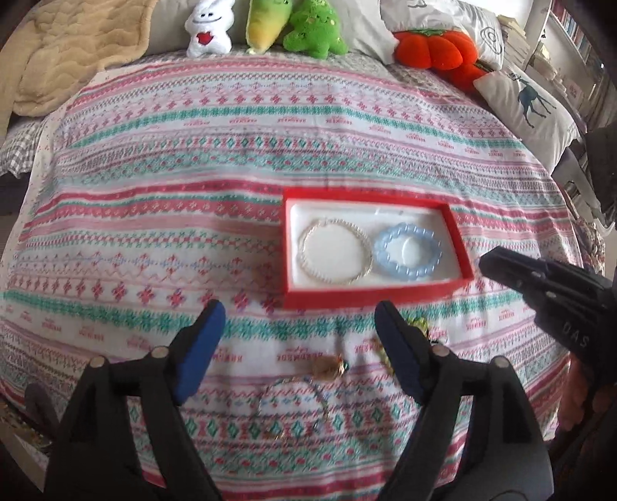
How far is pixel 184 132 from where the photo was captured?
26.4cm

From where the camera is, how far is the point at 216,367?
0.163m

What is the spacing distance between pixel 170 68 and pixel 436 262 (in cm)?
50.8

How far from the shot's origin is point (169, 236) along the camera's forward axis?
0.202 m

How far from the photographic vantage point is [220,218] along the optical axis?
22.6 centimetres

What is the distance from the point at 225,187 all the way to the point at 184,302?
124 mm

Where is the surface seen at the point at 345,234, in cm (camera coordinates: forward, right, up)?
(20.5, 4.1, 0.7)

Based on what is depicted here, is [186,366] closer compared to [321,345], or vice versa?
[186,366]

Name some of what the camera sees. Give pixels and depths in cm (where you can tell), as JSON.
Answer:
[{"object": "red box", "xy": [370, 299], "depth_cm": 18.6}, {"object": "thin chain bracelet", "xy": [293, 409]}, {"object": "deer pillow", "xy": [532, 104]}, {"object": "blue bead bracelet", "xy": [407, 251]}, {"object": "pearl bracelet", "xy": [334, 249]}]

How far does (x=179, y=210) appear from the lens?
0.705 feet

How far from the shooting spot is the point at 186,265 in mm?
192

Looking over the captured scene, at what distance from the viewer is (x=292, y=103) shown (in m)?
0.320

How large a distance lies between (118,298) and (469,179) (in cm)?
51.3

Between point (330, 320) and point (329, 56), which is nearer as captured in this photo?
point (330, 320)

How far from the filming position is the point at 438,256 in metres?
0.202

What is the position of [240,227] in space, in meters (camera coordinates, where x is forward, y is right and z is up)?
(0.229, -0.057, 0.016)

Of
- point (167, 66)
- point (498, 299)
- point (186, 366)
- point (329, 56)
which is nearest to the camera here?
point (186, 366)

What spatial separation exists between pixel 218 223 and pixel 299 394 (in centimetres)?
17.2
